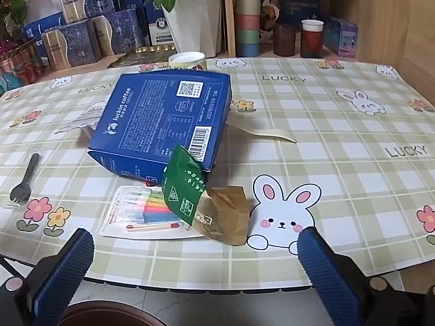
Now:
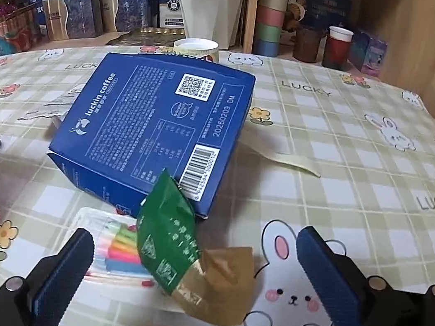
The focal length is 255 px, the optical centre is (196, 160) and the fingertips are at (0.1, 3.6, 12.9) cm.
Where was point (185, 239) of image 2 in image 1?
[195, 180]
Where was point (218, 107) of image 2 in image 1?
[207, 100]
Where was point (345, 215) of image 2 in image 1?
[318, 166]
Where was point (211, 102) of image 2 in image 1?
[202, 97]
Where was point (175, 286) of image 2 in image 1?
[193, 216]
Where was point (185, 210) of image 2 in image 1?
[193, 165]
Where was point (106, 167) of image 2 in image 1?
[136, 152]
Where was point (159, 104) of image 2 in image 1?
[166, 105]
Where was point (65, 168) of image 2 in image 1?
[104, 160]
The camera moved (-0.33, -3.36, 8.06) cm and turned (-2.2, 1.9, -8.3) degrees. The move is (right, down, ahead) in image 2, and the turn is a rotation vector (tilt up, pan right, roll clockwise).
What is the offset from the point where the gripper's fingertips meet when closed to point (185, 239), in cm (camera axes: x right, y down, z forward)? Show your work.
Same point in image 1: (195, 180)
Lens distortion: small
With the camera's turn undone = (195, 180) rotated by (2.2, -1.9, 8.3) degrees = (184, 169)
Parallax in y = 169 - 239 = -70 px
Pixels from centre = 169 - 160 = 9 px
Depth = (focal length * move down - pixels from centre * move ahead) / parallax = (255 * (-3.36) - 9 * 8.06) / (-70) = (-856.8 - 72.54) / (-70) = -929.34 / (-70) = 13.3 cm
Right of the camera: about -0.6 cm
Down from the camera: about 4.3 cm
Offset = (right, down, depth) - fingertips = (-0.6, 4.3, 13.3) - (0.1, 3.6, 12.9) = (-0.7, 0.7, 0.4) cm
Would the fingertips close on that exact spot? yes
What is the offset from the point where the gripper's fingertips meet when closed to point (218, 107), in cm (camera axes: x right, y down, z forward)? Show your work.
Same point in image 1: (207, 100)
Lens distortion: small
With the camera's turn undone = (207, 100) rotated by (2.2, -1.9, 8.3) degrees = (208, 91)
Parallax in y = 91 - 107 = -16 px
Pixels from centre = 91 - 160 = -69 px
Depth = (focal length * move down - pixels from centre * move ahead) / parallax = (255 * (-3.36) - (-69) * 8.06) / (-16) = (-856.8 - (-556.14)) / (-16) = -300.66 / (-16) = 18.8 cm
Right of the camera = (x - centre x) * depth / focal length = (218 - 196) * 18.8 / 255 = 1.6 cm
Down from the camera = (y - centre y) * depth / focal length = (107 - 160) * 18.8 / 255 = -3.9 cm
Offset = (right, down, depth) - fingertips = (1.6, -3.9, 18.8) - (0.1, 3.6, 12.9) = (1.5, -7.5, 5.9) cm
Would the fingertips close on that exact spot? no
